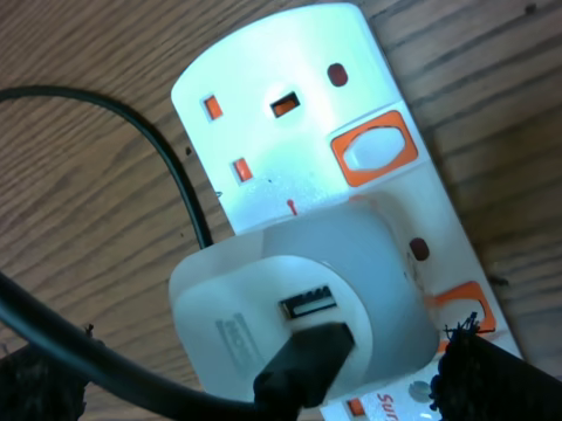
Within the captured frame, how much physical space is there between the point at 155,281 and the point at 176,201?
42 millimetres

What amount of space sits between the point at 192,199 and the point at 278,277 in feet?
0.273

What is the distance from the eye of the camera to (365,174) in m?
0.110

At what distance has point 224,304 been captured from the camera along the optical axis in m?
0.095

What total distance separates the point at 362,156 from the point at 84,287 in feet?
0.532

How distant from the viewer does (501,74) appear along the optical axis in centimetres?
11.6

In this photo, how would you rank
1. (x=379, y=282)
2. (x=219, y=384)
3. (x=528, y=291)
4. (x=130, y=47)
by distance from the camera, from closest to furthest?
(x=379, y=282) < (x=219, y=384) < (x=528, y=291) < (x=130, y=47)

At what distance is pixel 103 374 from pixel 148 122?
13.0 centimetres

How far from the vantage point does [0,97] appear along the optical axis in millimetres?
188

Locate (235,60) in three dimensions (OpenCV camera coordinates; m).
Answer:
(-0.014, -0.046, 0.116)

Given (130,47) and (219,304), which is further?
(130,47)

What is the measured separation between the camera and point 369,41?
0.108 meters

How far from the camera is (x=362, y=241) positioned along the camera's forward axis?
8.4 cm

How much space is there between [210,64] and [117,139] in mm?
73

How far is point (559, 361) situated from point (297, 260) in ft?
0.340

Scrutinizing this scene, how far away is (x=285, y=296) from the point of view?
0.290 feet

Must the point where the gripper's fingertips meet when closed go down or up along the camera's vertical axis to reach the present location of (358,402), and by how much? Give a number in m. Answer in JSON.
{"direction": "down", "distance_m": 0.029}

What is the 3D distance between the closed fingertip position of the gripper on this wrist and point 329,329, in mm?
19

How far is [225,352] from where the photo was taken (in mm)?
99

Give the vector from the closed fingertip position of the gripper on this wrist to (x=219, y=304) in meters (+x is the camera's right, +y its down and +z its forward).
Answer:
(-0.013, -0.011, 0.001)

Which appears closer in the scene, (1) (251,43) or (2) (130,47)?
(1) (251,43)

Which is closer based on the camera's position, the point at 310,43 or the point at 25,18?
the point at 310,43

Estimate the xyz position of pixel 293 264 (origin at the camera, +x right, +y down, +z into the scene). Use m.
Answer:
(0.003, 0.012, 0.086)

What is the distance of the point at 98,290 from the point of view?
0.631 feet

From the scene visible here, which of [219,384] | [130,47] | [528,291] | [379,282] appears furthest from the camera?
[130,47]

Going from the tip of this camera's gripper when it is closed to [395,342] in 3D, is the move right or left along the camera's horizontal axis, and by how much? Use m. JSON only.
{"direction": "right", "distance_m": 0.028}

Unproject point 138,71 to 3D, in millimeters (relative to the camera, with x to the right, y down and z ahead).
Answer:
(-60, -59, 159)
